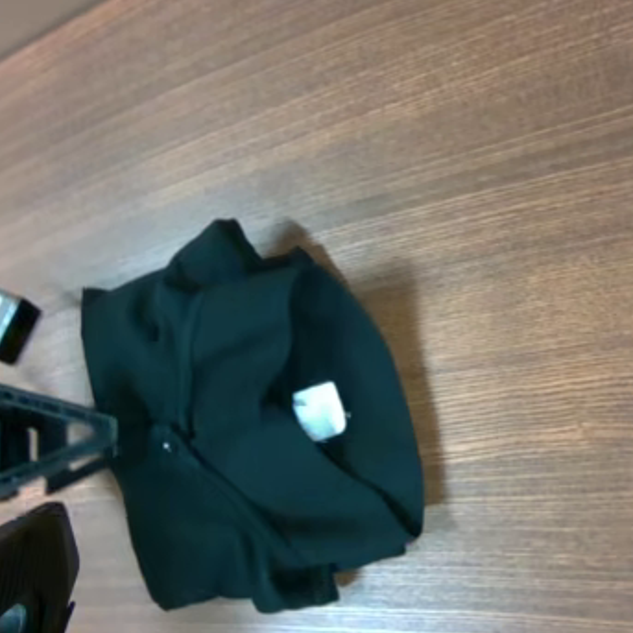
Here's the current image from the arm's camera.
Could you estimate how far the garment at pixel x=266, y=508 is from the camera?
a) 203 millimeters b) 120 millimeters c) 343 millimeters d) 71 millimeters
c
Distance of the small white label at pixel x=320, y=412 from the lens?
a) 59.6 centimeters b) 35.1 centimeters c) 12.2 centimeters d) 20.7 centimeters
b
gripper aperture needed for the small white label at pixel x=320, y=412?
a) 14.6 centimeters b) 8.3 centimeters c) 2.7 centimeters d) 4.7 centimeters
c
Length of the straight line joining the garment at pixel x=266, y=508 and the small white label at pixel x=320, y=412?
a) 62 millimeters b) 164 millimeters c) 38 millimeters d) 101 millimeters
a
